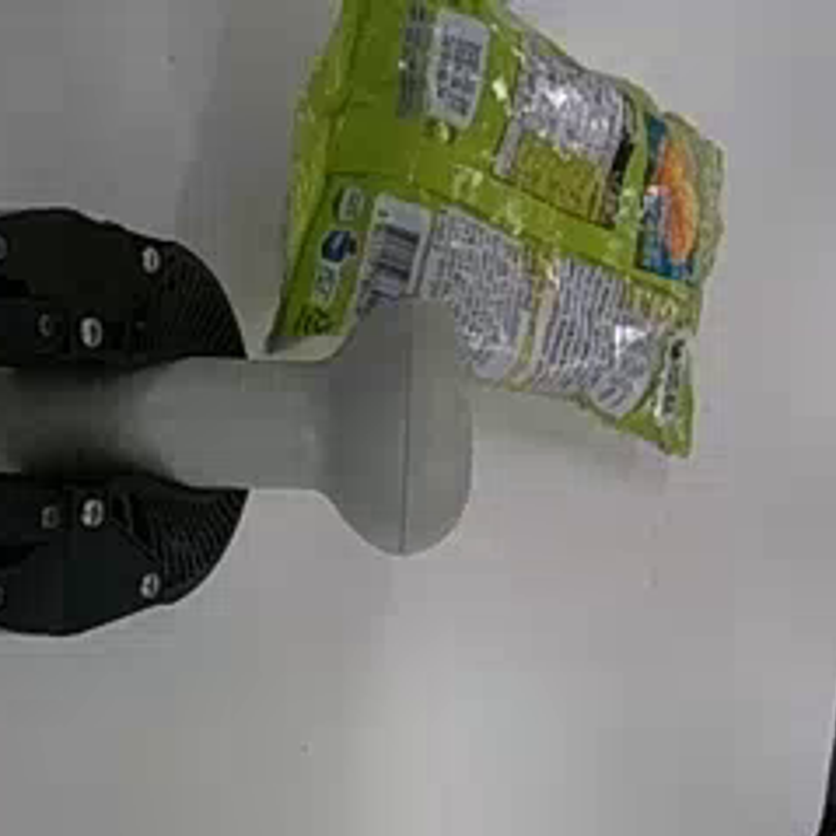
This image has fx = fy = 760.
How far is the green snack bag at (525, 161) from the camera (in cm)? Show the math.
Physical span ≈ 12.9 cm
Edges: (472, 363), (556, 45)
Apparent span = √((556 - 472)² + (363 - 45)²) = 329 px
Depth = focal length · physical span / apparent span = 760 · 12.9 / 329 = 29.8 cm
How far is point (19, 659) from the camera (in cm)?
24.3
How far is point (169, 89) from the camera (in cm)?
26.5
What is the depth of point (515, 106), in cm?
28.1
